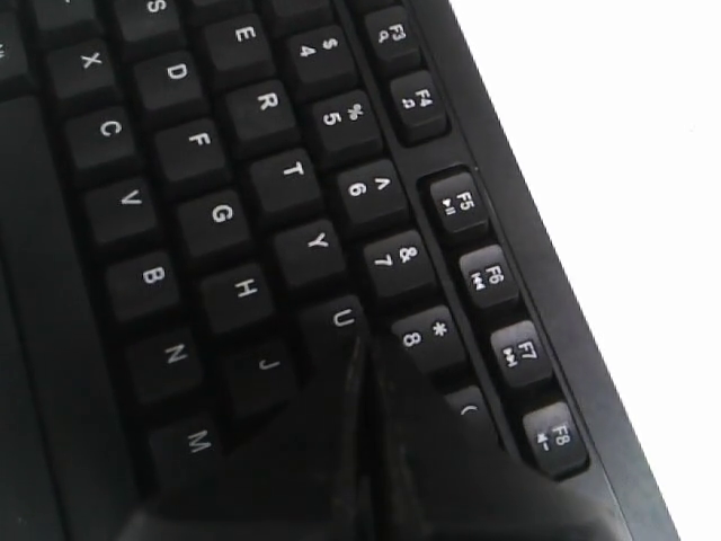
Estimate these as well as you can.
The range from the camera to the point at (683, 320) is 0.158m.
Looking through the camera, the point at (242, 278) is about 0.127m away.
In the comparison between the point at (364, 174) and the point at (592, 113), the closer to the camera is the point at (364, 174).
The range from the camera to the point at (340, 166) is 0.136m.
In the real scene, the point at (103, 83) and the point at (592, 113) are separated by 0.137m, point to point.
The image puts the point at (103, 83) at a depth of 0.135m.
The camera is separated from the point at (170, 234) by 0.130m.
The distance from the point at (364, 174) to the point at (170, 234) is 0.048m.
